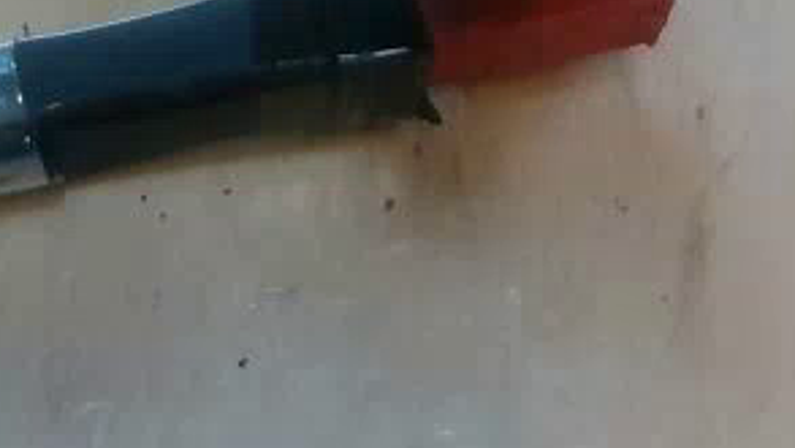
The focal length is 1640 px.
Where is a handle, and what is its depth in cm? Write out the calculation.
Pixel: (318, 50)
Edges: (25, 107), (424, 27)
Size in pixels = sqrt((424 - 25)**2 + (107 - 27)**2) = 407 px
True size ~ 7.0 cm
Distance = focal length * true size / size in pixels = 1640 * 7.0 / 407 = 28.2 cm
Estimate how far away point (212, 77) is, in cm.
28.1
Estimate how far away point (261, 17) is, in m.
0.284
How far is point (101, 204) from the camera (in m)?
0.301
